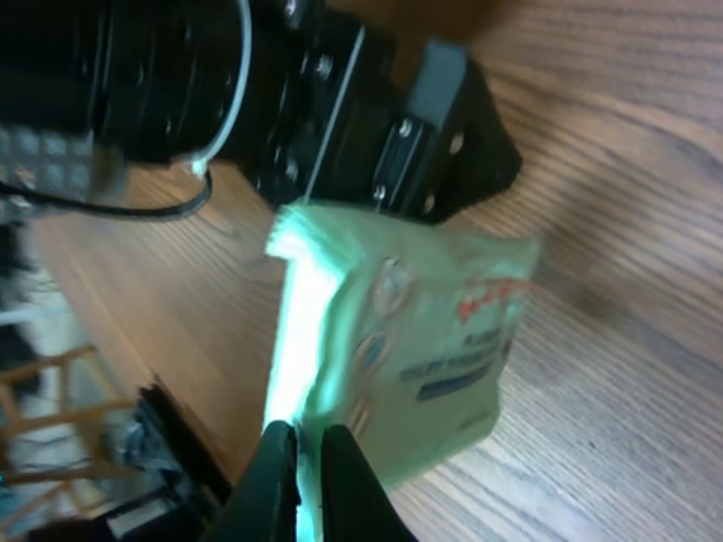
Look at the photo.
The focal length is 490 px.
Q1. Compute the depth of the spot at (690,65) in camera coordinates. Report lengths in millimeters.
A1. Roughly 186 millimeters

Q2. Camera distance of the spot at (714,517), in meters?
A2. Roughly 0.196 meters

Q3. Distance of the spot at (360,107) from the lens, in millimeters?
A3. Roughly 142 millimeters

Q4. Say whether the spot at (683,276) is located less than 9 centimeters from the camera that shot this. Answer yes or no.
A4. No

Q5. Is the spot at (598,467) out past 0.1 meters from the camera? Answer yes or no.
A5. Yes

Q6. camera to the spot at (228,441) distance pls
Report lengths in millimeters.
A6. Roughly 403 millimeters

